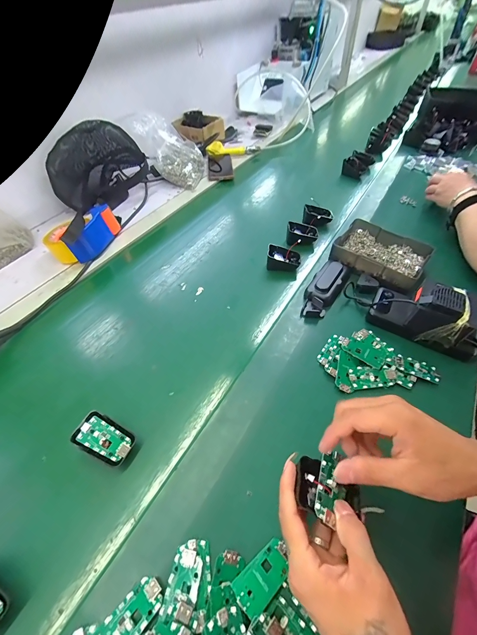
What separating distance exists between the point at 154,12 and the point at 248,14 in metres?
0.385

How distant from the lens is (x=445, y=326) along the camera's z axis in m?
0.385

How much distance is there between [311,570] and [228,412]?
0.186 metres

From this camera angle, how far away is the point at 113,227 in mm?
631

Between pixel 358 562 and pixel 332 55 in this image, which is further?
pixel 332 55

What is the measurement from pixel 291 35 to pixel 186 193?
3.384ft

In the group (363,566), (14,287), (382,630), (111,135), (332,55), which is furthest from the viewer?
(332,55)

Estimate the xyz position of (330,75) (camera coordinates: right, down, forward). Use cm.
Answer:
(45.2, -119.5, 133.8)

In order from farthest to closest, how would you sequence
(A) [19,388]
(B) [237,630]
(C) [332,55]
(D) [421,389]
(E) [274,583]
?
(C) [332,55], (A) [19,388], (D) [421,389], (E) [274,583], (B) [237,630]

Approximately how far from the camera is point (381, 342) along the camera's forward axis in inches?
16.85

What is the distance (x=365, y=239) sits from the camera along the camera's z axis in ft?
1.859

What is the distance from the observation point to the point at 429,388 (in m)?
0.385

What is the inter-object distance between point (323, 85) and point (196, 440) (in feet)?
5.758

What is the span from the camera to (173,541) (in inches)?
11.06

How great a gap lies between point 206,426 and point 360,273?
0.392 m

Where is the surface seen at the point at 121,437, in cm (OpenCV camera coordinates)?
(-14.8, 15.2, 34.3)

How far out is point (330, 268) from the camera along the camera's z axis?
50.3 cm

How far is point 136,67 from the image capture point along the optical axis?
920mm

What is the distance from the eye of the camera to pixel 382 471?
228 mm

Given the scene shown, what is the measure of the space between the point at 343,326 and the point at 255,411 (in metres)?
0.214

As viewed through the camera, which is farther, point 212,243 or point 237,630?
point 212,243

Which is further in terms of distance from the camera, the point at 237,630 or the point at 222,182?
the point at 222,182

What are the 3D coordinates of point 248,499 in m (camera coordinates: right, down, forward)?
(0.011, 0.207, 0.308)
